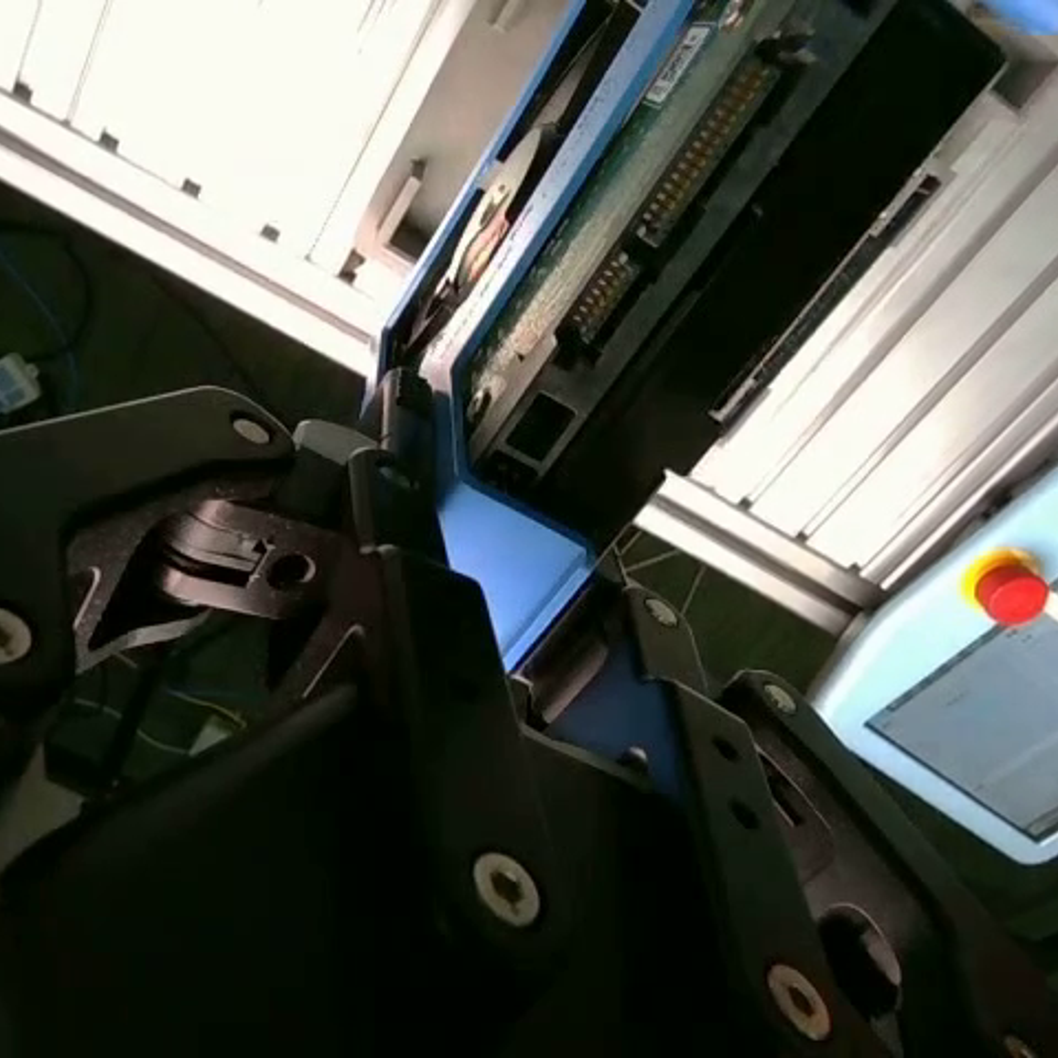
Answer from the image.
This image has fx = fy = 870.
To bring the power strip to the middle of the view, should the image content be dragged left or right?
Right

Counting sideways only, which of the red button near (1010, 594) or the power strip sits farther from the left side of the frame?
The red button

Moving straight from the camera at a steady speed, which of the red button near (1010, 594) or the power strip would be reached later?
The power strip

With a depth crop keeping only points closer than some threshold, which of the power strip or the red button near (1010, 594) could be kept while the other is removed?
The red button

